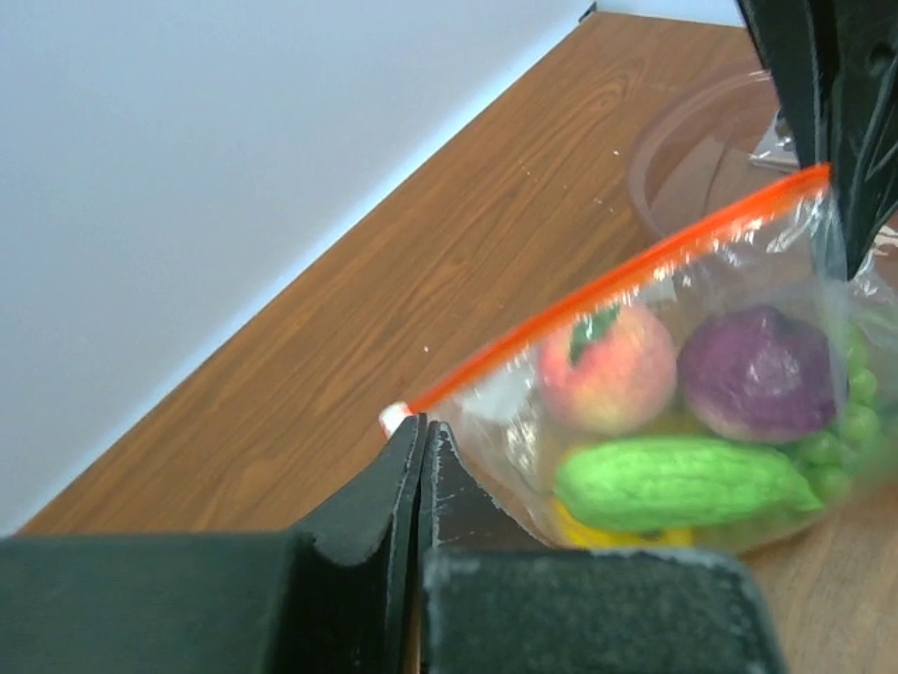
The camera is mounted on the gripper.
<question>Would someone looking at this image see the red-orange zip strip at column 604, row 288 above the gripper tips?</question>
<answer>yes</answer>
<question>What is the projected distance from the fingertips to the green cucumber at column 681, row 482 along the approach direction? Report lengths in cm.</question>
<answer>4.0</answer>
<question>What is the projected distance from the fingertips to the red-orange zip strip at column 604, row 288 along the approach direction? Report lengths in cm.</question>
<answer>8.5</answer>
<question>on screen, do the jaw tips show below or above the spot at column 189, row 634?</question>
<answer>above</answer>
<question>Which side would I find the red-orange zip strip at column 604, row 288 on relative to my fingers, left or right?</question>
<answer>right</answer>
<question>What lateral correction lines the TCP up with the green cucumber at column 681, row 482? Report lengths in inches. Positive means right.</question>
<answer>4.5</answer>
